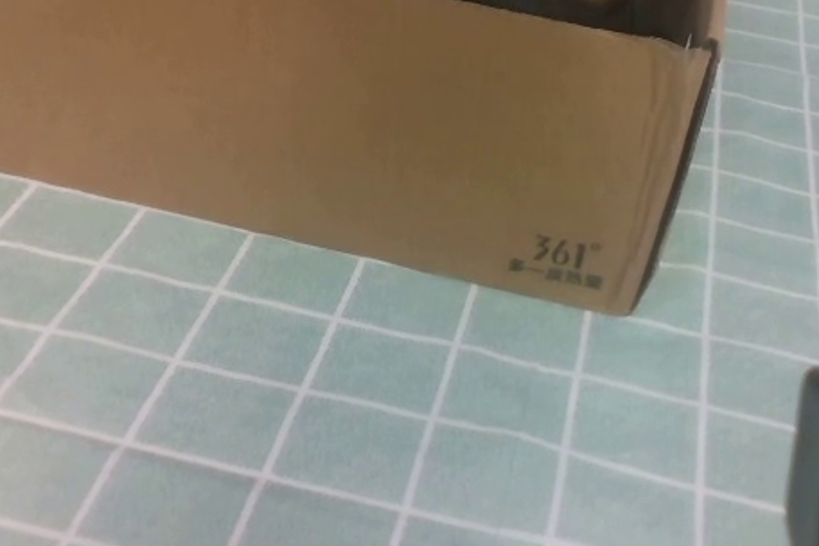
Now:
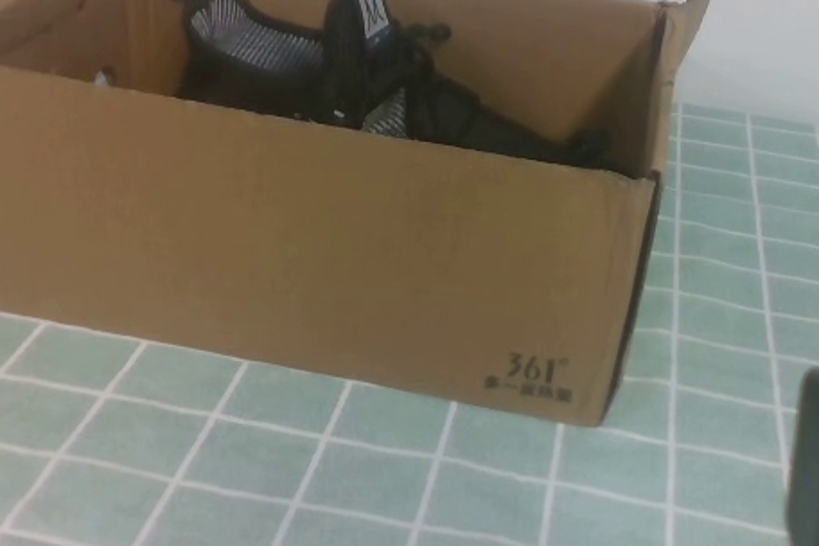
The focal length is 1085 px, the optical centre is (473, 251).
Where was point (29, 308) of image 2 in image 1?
[18, 167]
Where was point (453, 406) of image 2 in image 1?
[473, 289]
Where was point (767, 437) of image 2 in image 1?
[809, 331]
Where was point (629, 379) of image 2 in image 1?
[664, 266]
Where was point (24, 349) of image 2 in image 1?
[13, 212]
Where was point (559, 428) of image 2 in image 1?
[586, 316]
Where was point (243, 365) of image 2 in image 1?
[248, 237]
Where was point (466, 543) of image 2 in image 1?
[484, 437]
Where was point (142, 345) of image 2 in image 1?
[141, 212]
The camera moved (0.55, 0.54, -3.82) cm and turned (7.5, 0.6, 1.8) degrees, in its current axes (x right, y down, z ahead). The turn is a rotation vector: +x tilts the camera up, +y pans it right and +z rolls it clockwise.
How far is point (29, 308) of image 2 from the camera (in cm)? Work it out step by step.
Match in image 1: (18, 167)
Lens distortion: small
With the camera's turn undone = (18, 167) rotated by (-7.5, -0.6, -1.8) degrees = (5, 324)
Parallax in x = 5 - 29 = -24 px
Pixels from centre = 5 - 473 = -468 px
Depth = (focal length * move right - pixels from centre * move ahead) / parallax = (1085 * 0.55 - (-468) * (-3.82)) / (-24) = (596.75 - 1787.76) / (-24) = -1191.01 / (-24) = 49.6 cm
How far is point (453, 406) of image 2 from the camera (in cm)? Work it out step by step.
Match in image 1: (473, 289)
Lens distortion: small
With the camera's turn undone = (473, 289) rotated by (-7.5, -0.6, -1.8) degrees = (465, 433)
Parallax in y = 433 - 406 = 27 px
Pixels from centre = 433 - 251 = 182 px
Depth = (focal length * move down - pixels from centre * move ahead) / parallax = (1085 * 0.54 - 182 * (-3.82)) / 27 = (585.9 - (-695.24)) / 27 = 1281.14 / 27 = 47.4 cm
